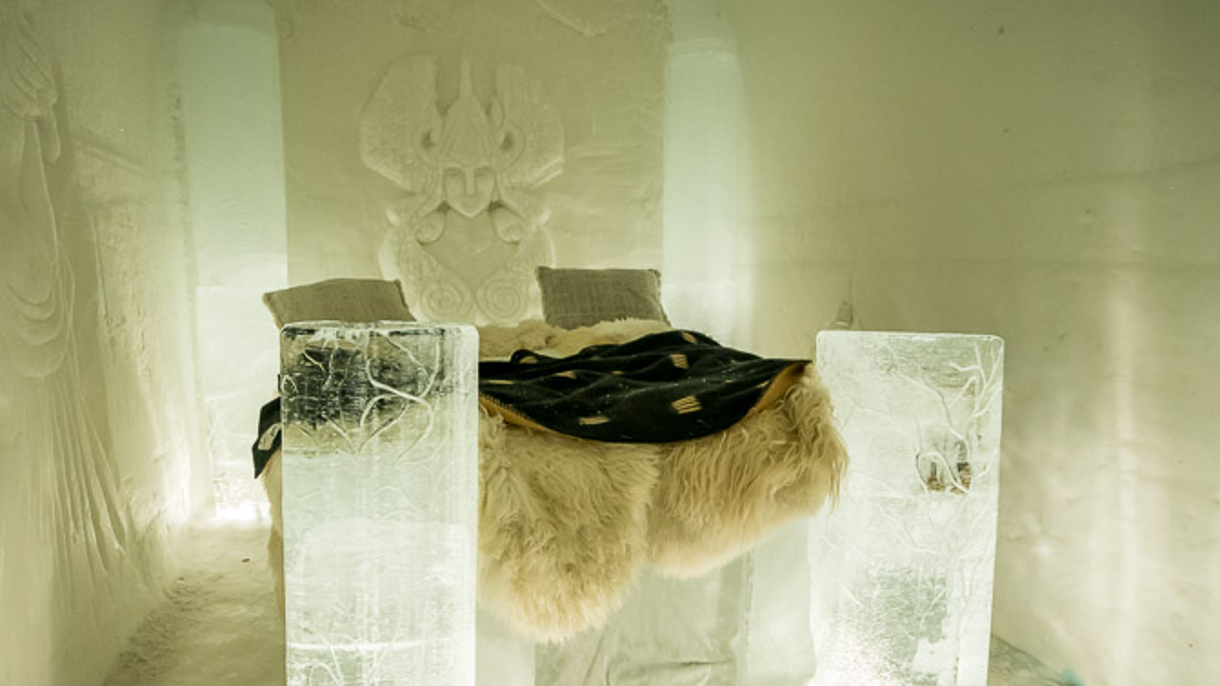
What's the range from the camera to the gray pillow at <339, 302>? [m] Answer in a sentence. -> The camera is separated from the gray pillow at <339, 302> by 4.29 m.
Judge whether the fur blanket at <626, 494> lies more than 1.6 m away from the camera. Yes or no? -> yes
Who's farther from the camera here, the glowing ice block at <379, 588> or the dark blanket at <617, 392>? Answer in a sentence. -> Of the glowing ice block at <379, 588> and the dark blanket at <617, 392>, the one sitting further away is the dark blanket.
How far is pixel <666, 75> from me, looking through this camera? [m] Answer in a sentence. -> The camera is separated from pixel <666, 75> by 5.37 m.
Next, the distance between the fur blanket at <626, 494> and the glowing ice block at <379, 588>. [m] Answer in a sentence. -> The Euclidean distance from the fur blanket at <626, 494> to the glowing ice block at <379, 588> measures 0.70 m.
